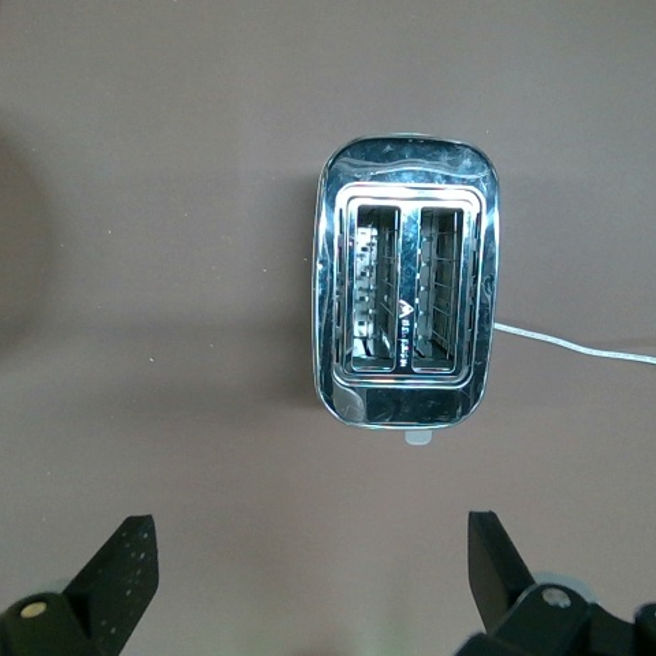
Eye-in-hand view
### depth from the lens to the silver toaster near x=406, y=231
439 mm

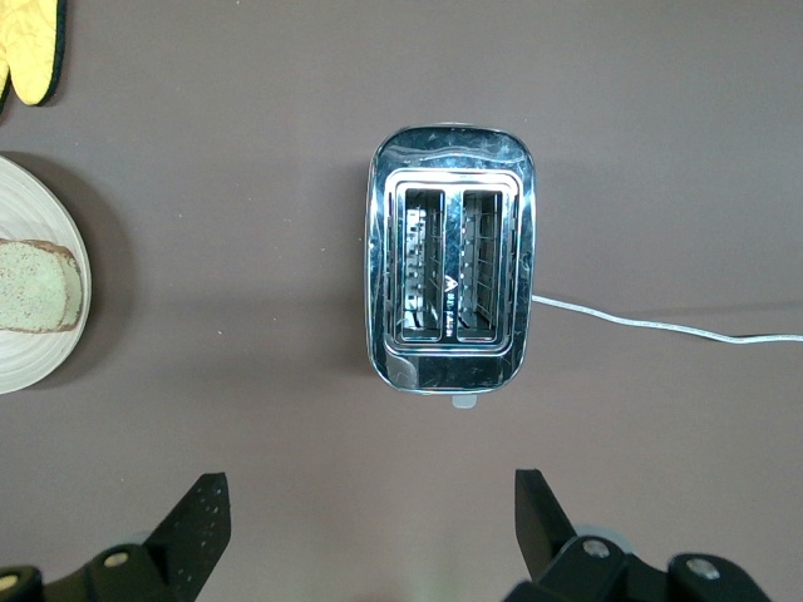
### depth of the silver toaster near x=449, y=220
438 mm

